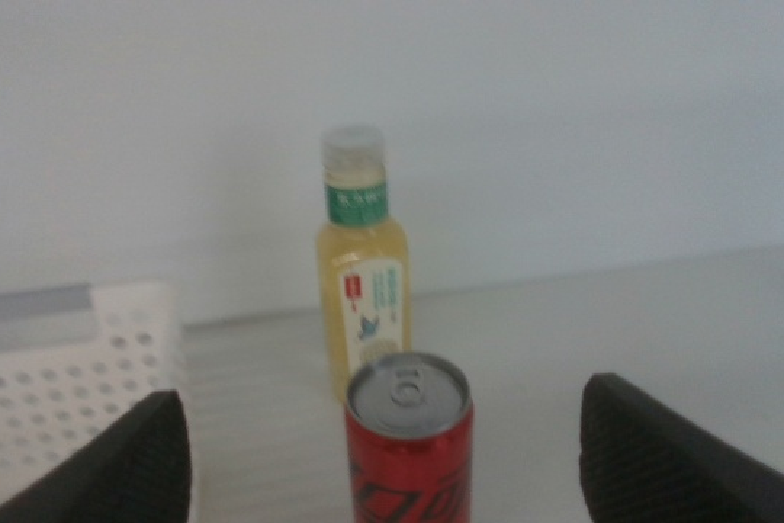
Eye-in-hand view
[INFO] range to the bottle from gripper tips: 12.3 inches
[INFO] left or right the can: right
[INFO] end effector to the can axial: 5.6 inches
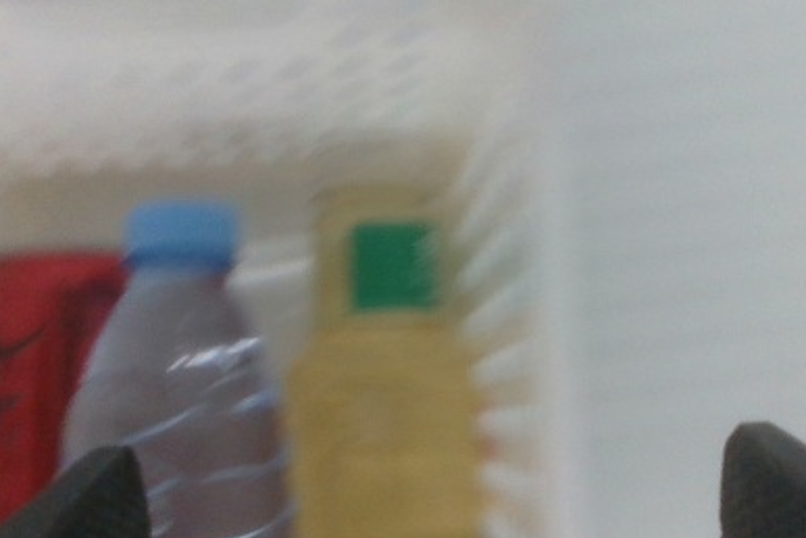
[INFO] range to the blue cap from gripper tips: 5.8 inches
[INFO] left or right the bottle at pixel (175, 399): left
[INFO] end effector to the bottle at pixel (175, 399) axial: 4.1 inches
